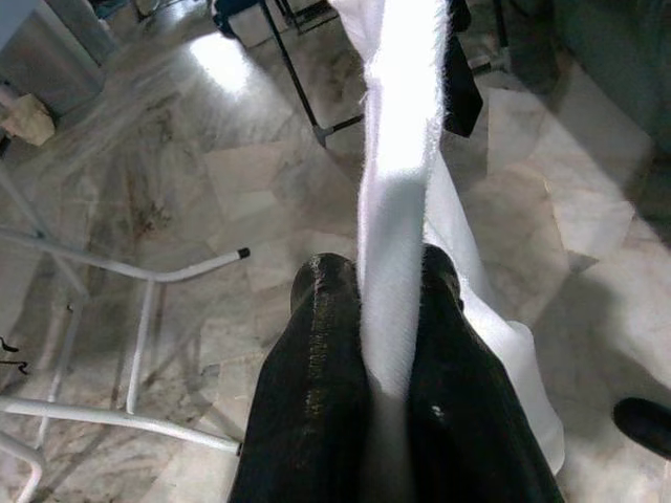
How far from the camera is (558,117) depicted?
1010mm

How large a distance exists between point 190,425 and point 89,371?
1.143 feet

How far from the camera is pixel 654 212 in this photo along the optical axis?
806 millimetres

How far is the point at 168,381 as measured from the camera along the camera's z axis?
93.3 centimetres

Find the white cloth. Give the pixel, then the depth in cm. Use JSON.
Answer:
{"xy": [398, 157], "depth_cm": 6.0}

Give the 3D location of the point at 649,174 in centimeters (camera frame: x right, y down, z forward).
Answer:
(61.4, -15.2, 85.9)

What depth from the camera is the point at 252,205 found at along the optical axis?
1.16m

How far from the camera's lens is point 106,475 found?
86.1 cm

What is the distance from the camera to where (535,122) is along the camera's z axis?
102.5 cm

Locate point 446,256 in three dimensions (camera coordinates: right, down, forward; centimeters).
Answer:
(2.0, 0.1, 8.3)

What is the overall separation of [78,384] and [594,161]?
4.181 feet

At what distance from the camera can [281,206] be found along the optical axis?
1119mm

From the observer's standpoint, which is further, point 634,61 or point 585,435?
point 634,61

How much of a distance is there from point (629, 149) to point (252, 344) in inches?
35.22

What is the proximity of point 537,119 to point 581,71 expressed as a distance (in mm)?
192

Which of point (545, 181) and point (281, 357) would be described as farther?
point (545, 181)

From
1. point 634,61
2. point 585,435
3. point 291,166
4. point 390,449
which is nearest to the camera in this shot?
point 390,449

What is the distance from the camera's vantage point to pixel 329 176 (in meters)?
1.13
